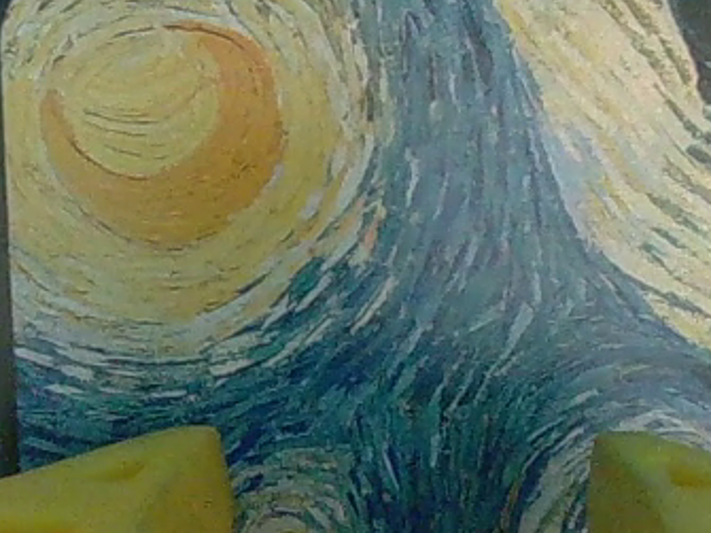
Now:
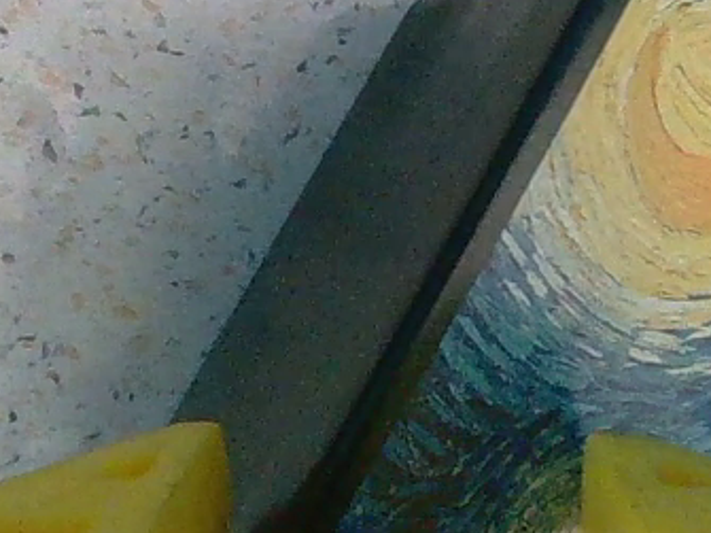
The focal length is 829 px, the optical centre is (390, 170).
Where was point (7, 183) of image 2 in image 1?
out of view
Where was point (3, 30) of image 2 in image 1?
out of view
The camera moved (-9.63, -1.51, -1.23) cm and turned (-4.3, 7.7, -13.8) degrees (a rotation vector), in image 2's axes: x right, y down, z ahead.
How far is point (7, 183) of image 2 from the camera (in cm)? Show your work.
Match in image 1: out of view, so can't triangulate
Estimated depth: about 15.1 cm
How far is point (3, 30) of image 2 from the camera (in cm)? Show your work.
Match in image 1: out of view, so can't triangulate
Estimated depth: about 14.9 cm
